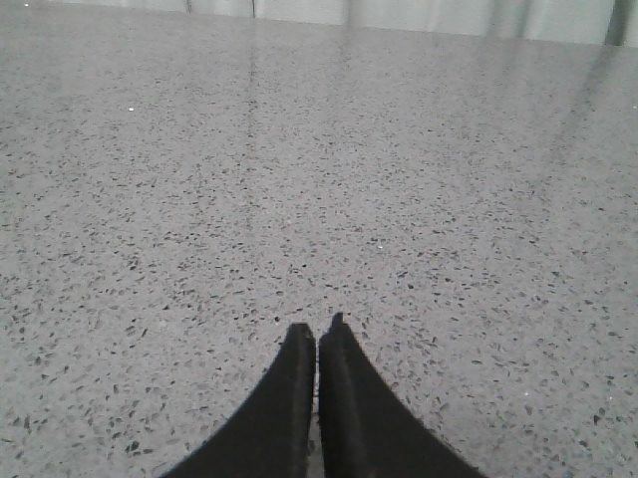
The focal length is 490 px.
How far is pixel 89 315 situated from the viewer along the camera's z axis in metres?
0.178

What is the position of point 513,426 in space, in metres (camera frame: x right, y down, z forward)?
(0.060, 0.064, 0.152)

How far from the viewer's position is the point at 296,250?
0.216 metres

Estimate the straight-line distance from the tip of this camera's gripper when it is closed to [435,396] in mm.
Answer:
62

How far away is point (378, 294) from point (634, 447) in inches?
3.71

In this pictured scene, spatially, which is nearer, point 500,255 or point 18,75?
point 500,255

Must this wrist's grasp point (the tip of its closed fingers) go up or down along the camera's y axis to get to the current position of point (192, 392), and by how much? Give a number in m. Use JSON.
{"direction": "down", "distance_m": 0.021}

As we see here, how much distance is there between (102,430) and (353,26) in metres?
0.526

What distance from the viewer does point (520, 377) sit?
0.168m

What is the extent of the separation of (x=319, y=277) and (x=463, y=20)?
468 mm

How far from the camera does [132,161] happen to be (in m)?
0.271

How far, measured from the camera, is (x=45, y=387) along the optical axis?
0.500 feet

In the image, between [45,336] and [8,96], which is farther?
[8,96]

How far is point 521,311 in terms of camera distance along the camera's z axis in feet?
0.638

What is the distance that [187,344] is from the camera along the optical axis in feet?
0.556

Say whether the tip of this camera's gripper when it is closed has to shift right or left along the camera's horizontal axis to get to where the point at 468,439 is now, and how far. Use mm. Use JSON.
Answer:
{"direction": "right", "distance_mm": 45}

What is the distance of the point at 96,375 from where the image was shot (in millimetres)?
157

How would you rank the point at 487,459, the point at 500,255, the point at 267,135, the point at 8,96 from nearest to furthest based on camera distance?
the point at 487,459
the point at 500,255
the point at 267,135
the point at 8,96

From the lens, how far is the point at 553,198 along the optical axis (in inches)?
10.66

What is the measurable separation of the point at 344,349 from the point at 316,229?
13.4 cm

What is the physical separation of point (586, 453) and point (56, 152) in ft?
0.917

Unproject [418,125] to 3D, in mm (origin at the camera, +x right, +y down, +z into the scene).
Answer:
(69, -65, 343)

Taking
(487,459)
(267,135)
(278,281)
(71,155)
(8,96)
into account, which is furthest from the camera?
(8,96)

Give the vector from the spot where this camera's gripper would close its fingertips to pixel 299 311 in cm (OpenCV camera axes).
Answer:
(-0.7, 0.2, 7.0)

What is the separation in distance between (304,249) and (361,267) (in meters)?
0.027

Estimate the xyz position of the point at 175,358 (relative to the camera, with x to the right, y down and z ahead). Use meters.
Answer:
(-0.048, 0.046, 0.165)

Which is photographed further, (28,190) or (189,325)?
(28,190)
